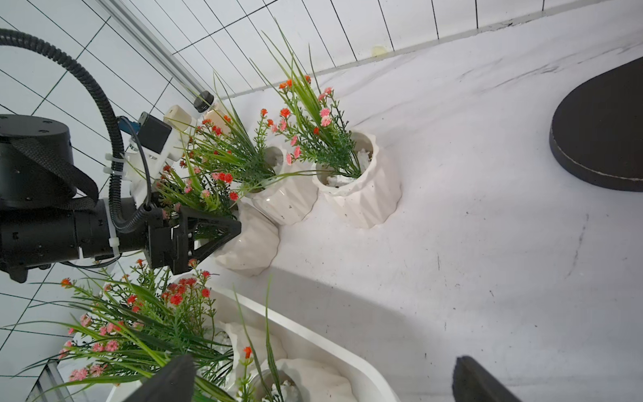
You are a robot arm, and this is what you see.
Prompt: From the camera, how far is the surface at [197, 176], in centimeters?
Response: 32.7 centimeters.

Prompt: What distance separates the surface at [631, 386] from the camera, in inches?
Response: 6.9 inches.

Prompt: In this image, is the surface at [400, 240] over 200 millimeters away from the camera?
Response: Yep.

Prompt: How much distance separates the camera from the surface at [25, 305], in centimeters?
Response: 57.2 centimeters.

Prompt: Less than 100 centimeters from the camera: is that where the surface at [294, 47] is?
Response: Yep.

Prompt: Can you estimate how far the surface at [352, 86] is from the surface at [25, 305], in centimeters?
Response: 80.2 centimeters.

